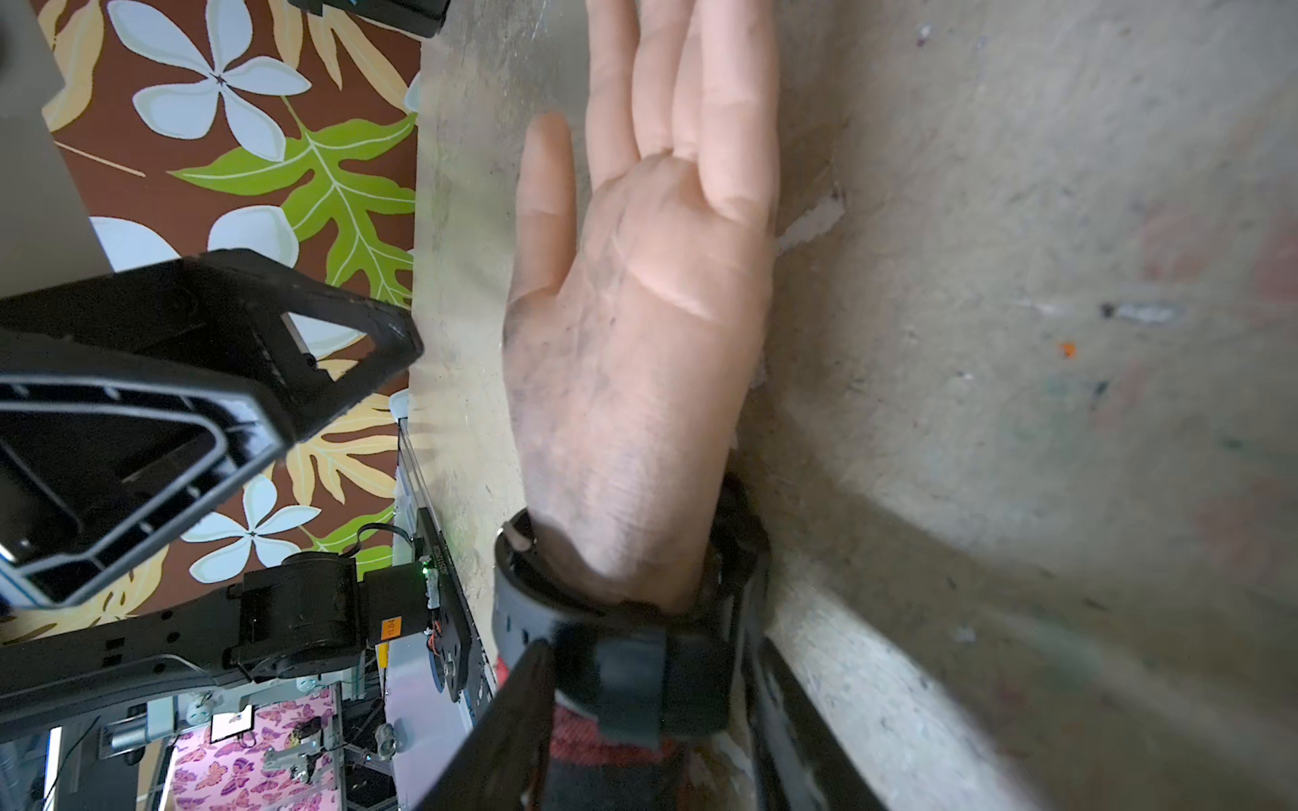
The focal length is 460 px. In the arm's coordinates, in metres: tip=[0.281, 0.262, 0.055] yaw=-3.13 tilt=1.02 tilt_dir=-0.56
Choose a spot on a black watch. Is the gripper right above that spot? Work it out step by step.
Black watch: at (642, 666)
Going straight down, the gripper lands at: (648, 664)
Offset right in the image ~ 0.004 m
Offset up in the image ~ 0.003 m
Image right, in the arm's axes = (cos(yaw), sin(yaw)) = (cos(-3.13), sin(-3.13)) = (-1.000, -0.012)
Image up, in the arm's axes = (-sin(yaw), cos(yaw)) = (0.012, -1.000)
Move = offset right * image right + offset up * image up = 0.004 * (-1.000, -0.012) + 0.003 * (0.012, -1.000) = (-0.004, -0.003) m
Target = tip + move = (0.281, 0.262) + (-0.004, -0.003) = (0.277, 0.259) m
Length of the move = sqrt((-0.004)**2 + (-0.003)**2) = 0.005 m
Lined up (within 0.02 m)? 0.005 < 0.02, so yes
